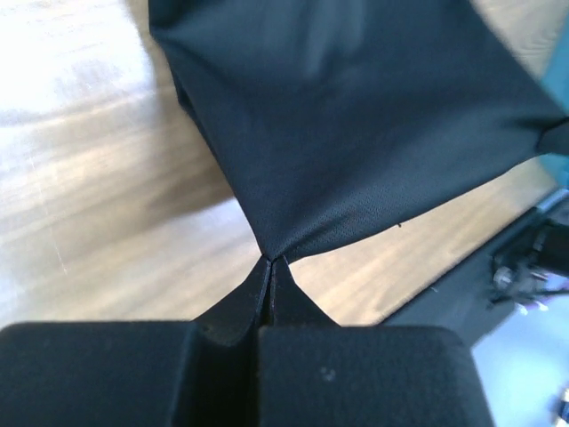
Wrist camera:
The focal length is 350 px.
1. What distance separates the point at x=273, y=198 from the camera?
about 0.145 m
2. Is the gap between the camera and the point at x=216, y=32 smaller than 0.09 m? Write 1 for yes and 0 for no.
0
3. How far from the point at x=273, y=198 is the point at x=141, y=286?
about 0.103 m
